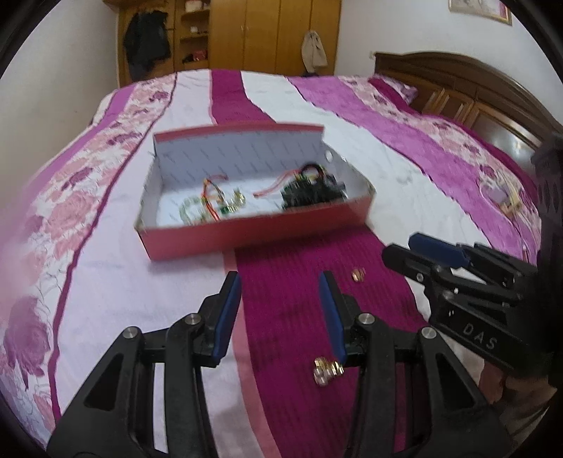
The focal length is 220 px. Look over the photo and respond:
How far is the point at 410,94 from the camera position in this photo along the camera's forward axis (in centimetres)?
112.6

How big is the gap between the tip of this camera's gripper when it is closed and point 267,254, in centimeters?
9.1

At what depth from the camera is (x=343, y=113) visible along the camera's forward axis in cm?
79.2

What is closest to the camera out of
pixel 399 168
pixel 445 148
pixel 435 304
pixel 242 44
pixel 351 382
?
pixel 435 304

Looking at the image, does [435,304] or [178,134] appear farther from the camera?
[178,134]

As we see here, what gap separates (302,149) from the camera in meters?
0.349

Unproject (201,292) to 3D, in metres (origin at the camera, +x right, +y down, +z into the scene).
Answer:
(-0.069, 0.062, 0.181)

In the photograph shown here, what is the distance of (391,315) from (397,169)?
349 millimetres

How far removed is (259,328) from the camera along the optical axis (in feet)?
0.534

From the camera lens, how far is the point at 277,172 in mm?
357

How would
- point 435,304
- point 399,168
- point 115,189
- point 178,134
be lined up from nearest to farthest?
point 435,304 → point 178,134 → point 115,189 → point 399,168

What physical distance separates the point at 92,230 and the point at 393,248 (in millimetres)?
348

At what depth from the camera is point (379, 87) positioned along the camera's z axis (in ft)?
4.033

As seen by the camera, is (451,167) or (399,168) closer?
(399,168)

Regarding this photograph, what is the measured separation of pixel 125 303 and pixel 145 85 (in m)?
1.278

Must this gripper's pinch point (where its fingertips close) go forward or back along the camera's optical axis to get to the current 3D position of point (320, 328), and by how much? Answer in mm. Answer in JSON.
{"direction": "forward", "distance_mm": 36}

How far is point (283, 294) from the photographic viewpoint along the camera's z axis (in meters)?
0.187

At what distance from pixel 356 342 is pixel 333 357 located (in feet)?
0.346

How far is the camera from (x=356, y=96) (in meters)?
1.110

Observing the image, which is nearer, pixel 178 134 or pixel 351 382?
pixel 351 382

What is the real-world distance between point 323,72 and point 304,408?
10.002ft

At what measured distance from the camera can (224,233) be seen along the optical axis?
0.200 meters

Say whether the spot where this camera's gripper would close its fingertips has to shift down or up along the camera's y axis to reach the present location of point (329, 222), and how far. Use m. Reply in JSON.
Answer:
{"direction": "up", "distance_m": 0.037}

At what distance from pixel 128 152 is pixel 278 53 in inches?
98.15

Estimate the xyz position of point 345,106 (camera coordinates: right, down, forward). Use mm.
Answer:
(343, -594, 937)

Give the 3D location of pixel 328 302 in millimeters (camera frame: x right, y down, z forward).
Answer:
(24, 36, 94)

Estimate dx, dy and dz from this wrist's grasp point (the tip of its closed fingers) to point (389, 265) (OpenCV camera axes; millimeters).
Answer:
(78, -6, 4)
